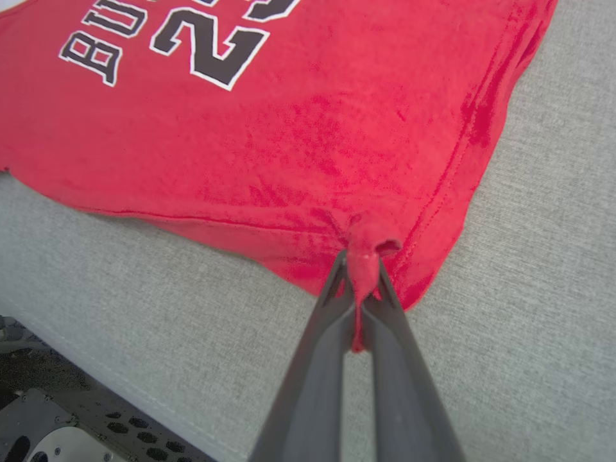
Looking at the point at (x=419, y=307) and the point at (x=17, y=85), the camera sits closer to the point at (x=419, y=307).
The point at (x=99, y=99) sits 8.4 in from the camera.
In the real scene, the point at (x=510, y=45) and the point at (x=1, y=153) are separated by 12.6 in, point to point.
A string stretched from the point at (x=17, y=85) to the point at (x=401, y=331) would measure 12.1 in.
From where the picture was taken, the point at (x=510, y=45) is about 6.2 in away.
